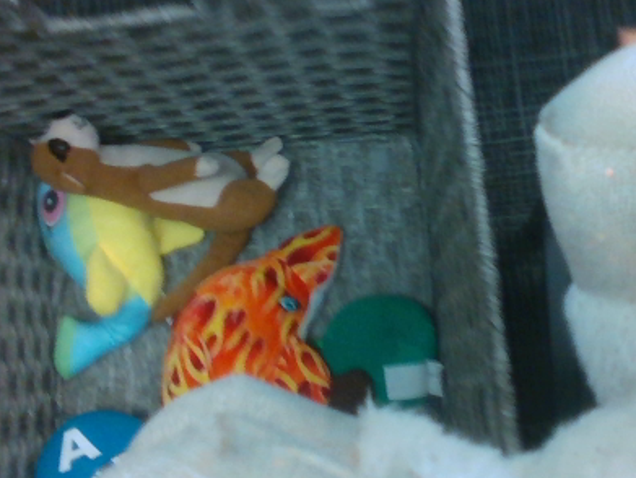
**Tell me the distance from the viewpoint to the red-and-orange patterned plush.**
82.0 cm

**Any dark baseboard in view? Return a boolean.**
False

